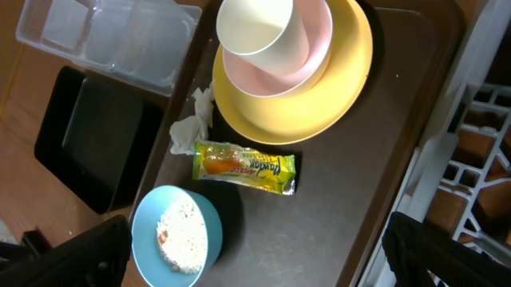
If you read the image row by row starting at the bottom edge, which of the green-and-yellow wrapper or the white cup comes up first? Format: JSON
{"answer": "the green-and-yellow wrapper"}
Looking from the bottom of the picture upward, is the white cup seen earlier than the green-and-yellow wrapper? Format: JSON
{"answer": "no"}
